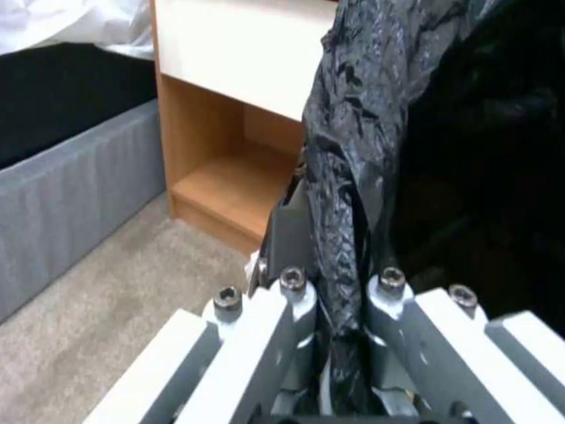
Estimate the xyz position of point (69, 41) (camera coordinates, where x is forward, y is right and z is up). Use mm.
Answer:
(571, -374, 224)

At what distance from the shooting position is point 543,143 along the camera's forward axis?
18.4 centimetres

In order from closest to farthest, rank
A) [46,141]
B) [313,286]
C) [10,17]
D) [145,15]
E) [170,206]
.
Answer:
[313,286], [10,17], [46,141], [145,15], [170,206]

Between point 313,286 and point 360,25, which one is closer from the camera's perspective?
point 313,286

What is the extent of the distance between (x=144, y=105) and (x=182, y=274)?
1.083ft

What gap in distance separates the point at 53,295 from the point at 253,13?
533 mm

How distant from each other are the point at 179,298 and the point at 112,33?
0.407 metres

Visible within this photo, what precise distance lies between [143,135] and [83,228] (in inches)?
8.19

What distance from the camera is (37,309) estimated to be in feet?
1.959

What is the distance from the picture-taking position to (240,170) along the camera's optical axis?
0.849 m

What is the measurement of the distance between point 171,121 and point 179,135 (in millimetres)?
36

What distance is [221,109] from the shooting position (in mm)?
867

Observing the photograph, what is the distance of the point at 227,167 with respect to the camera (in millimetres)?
855

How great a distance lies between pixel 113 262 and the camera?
0.684 meters

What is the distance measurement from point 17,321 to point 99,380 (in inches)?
7.68

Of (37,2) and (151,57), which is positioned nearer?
(37,2)

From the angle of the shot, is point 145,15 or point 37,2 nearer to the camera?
point 37,2

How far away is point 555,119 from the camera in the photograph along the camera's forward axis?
0.177m

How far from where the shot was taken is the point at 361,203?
100mm

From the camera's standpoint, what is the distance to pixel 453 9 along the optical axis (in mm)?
121

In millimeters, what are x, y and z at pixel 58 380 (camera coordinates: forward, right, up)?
(509, -344, -194)

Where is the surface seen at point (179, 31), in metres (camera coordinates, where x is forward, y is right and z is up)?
(0.612, -0.194, 0.256)

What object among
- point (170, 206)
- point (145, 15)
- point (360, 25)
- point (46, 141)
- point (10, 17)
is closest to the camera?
point (360, 25)
